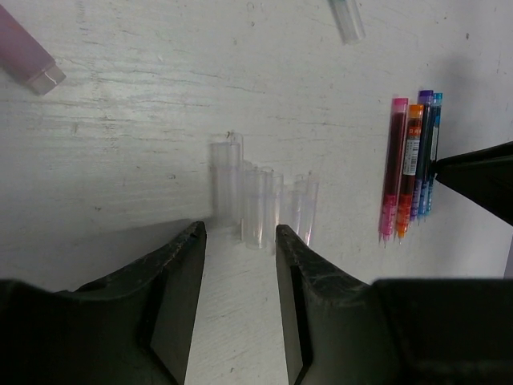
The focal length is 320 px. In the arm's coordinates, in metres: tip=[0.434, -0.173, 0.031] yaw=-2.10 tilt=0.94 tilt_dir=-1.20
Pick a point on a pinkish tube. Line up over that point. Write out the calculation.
Pinkish tube: pixel (28, 51)
Spot straight below the gripper: (221, 224)
Gap right in the picture ~ -0.075 m
Gap up in the picture ~ 0.070 m
Picture right, in the arm's axes = (cos(yaw), sin(yaw)) = (cos(-2.10), sin(-2.10)) = (-0.505, -0.863)
Picture up, in the arm's axes = (-sin(yaw), cos(yaw)) = (0.863, -0.505)
Move = gap right * picture right + gap up * picture up = -0.075 * (-0.505, -0.863) + 0.070 * (0.863, -0.505) = (0.098, 0.029) m
Target = tip + move = (0.434, -0.173) + (0.098, 0.029) = (0.532, -0.144) m
Distance to move = sqrt(0.098**2 + 0.029**2) = 0.102 m
Already lined up (within 0.02 m)? 0.102 >= 0.02, so no
